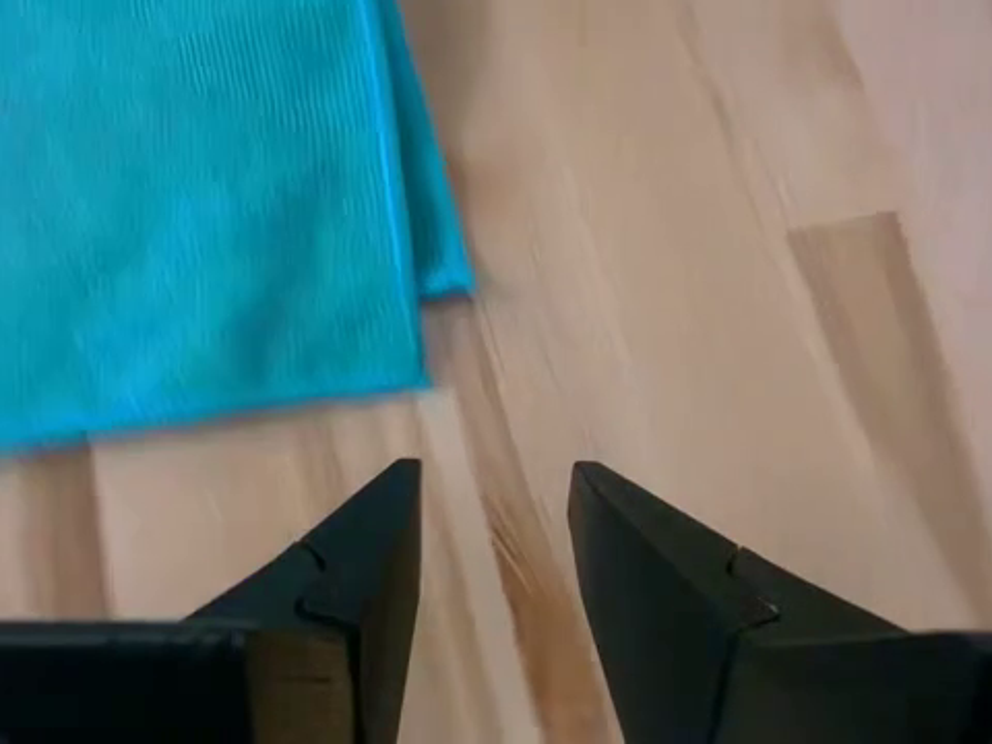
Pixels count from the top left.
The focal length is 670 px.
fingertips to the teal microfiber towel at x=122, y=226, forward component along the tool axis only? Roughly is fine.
Approximately 6 cm.

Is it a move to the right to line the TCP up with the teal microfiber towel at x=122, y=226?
No.

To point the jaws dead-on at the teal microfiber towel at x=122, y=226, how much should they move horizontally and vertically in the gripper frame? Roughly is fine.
Left: 8 cm / up: 4 cm.

